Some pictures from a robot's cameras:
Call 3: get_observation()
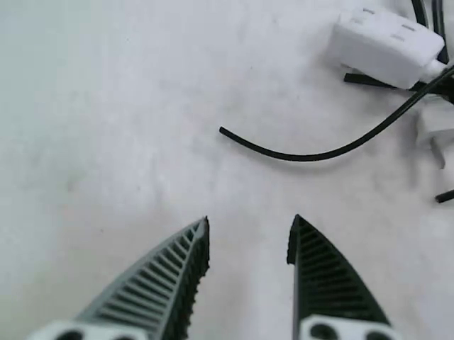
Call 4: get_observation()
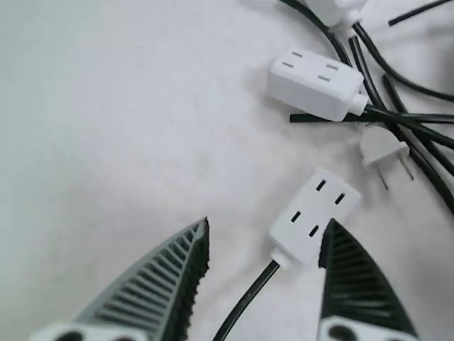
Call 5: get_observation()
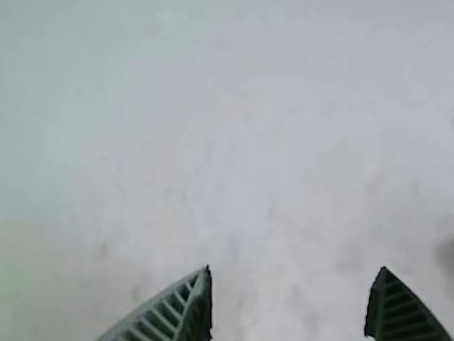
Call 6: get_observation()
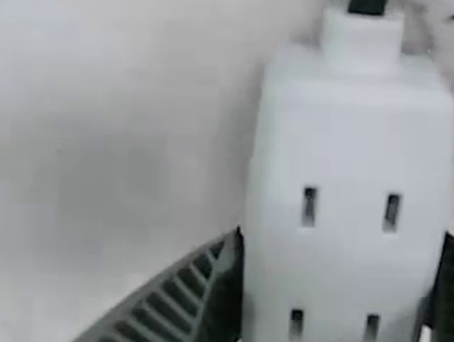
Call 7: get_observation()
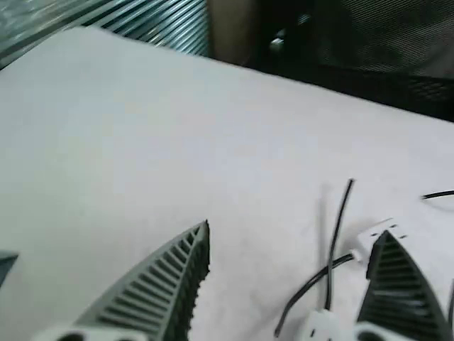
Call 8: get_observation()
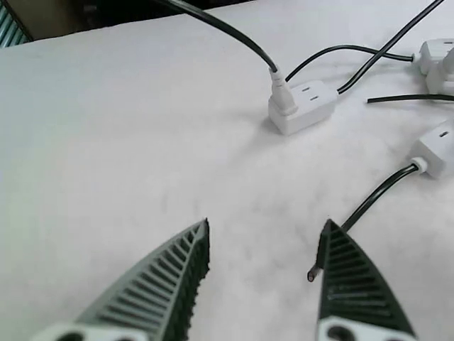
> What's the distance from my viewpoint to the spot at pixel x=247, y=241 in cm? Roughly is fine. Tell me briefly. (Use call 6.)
11 centimeters from the camera.
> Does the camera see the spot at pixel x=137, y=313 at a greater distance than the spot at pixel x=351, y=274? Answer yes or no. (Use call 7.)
No
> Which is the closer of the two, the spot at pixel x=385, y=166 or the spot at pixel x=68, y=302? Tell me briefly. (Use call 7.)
The spot at pixel x=68, y=302, it seems.
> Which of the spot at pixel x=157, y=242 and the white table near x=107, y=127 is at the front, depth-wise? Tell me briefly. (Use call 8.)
The spot at pixel x=157, y=242 is closer.
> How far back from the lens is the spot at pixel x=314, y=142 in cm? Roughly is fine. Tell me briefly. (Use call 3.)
It's roughly 17 centimeters from the lens.
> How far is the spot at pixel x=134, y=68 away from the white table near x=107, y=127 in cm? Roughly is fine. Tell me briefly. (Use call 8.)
Looks like 9 centimeters.
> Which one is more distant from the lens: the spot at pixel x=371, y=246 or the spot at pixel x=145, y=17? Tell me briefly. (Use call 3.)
I'd go with the spot at pixel x=145, y=17.
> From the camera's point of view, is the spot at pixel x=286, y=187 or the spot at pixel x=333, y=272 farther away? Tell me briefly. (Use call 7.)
I think the spot at pixel x=286, y=187.
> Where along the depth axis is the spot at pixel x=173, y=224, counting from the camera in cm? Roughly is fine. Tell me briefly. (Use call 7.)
31 centimeters or so.
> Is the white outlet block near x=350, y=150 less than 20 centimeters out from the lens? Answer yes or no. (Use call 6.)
Yes
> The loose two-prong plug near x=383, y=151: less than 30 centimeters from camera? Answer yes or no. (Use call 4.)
Yes
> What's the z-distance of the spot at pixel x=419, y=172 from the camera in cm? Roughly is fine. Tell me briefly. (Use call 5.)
Maybe 25 centimeters.
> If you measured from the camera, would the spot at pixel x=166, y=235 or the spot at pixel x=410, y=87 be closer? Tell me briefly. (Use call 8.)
The spot at pixel x=166, y=235, I think.
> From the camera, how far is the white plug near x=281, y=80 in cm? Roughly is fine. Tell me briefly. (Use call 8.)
Maybe 23 centimeters.
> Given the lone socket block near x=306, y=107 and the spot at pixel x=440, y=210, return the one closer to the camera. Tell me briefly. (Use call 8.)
The spot at pixel x=440, y=210, it seems.
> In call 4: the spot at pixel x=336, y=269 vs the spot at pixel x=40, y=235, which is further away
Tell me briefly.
The spot at pixel x=40, y=235 is farther.
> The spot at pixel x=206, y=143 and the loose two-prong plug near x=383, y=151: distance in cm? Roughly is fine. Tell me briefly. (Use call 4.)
I get 11 centimeters.
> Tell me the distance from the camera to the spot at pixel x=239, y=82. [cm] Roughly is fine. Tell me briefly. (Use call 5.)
Estimated at 31 centimeters.
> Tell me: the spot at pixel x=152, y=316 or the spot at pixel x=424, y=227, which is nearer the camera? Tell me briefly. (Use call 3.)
Should be the spot at pixel x=152, y=316.
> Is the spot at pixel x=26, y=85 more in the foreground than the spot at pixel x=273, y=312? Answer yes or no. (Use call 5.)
No
